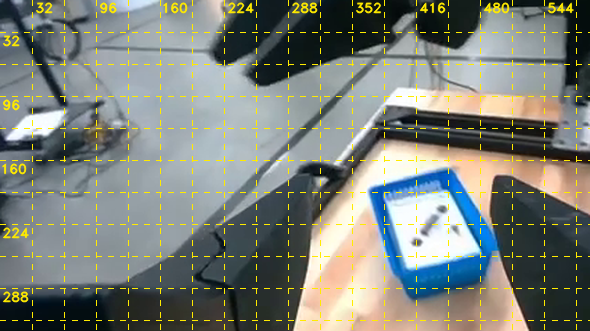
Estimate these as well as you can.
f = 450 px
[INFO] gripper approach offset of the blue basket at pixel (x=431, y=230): 35.0 cm
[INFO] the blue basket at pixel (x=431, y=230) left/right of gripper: right
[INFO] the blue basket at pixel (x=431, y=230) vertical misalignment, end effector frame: 24.8 cm down
